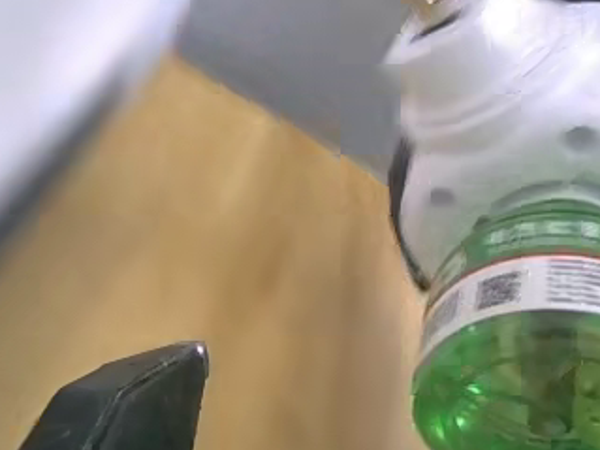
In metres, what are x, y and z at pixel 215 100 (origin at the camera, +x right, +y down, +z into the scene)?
(-0.064, -0.096, 0.603)

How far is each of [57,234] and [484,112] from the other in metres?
0.352

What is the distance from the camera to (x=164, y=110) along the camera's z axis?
0.559m

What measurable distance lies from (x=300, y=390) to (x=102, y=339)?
112 mm

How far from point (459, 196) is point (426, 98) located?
0.055 ft

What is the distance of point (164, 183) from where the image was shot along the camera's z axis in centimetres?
50.0

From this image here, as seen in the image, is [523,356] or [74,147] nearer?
[523,356]

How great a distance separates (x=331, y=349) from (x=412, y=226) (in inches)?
13.57

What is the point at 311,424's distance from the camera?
0.411 m

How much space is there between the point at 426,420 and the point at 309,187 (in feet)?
1.564

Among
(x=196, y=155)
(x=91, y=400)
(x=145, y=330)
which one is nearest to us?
(x=91, y=400)

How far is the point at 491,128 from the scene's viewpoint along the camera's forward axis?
113mm

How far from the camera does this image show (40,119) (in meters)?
0.449

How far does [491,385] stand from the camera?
0.321 feet

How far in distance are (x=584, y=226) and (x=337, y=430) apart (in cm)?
33.6

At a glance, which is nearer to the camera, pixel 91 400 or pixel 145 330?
pixel 91 400

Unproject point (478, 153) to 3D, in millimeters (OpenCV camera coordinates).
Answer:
(28, -11, 115)

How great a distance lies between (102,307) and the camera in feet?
1.322

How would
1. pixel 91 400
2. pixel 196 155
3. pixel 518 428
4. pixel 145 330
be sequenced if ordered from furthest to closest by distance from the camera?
pixel 196 155 > pixel 145 330 > pixel 518 428 > pixel 91 400

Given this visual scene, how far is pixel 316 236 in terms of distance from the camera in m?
0.538

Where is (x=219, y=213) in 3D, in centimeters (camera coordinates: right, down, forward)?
(-5.2, -0.7, 50.3)

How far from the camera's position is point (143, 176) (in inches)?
19.53

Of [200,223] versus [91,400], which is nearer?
[91,400]
